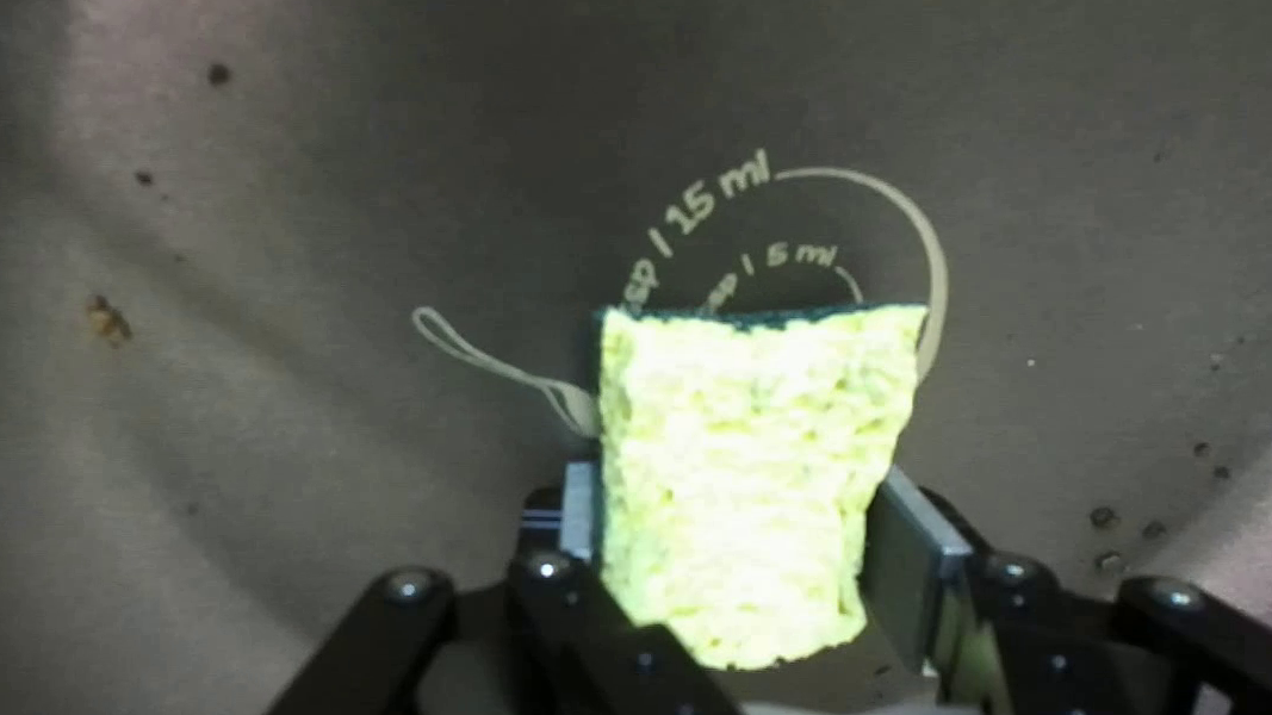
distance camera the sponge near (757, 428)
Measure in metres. 0.142 metres from the camera.
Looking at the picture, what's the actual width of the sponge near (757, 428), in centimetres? My estimate is 4.6 centimetres.
